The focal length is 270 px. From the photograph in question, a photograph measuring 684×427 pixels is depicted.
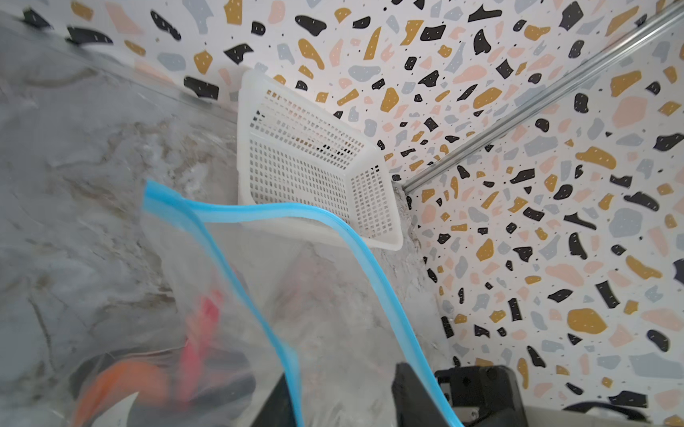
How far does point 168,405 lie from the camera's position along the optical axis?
0.29 metres

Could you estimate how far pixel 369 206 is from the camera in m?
0.63

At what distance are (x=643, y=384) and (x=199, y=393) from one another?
814 mm

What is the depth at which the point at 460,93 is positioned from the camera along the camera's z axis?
64.8cm

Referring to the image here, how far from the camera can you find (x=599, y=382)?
558mm

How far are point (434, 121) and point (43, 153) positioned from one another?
0.72 meters

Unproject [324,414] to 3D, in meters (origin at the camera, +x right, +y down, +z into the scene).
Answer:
(-0.026, 0.291, 0.402)

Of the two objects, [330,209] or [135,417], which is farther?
[330,209]

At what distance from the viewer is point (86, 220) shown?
1.043 ft

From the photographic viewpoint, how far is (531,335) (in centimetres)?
65.2

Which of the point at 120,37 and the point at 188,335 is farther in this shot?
the point at 120,37

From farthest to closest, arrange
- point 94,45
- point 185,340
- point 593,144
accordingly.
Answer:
1. point 593,144
2. point 94,45
3. point 185,340

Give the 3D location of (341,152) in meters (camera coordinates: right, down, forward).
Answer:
(-0.001, -0.132, 0.646)

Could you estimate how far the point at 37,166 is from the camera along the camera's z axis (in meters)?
0.31

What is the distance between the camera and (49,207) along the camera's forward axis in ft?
0.99

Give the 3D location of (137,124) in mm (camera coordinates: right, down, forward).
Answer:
(-294, -119, 404)

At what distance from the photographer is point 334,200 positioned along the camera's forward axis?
628mm

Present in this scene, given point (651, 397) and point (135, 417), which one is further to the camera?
point (651, 397)

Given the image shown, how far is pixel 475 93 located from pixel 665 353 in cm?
62.9

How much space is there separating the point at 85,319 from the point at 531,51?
84.7 centimetres

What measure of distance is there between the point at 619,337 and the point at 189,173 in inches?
35.08

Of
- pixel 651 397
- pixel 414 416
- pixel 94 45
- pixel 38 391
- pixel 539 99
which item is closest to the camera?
pixel 414 416

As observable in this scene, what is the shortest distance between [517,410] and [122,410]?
356mm
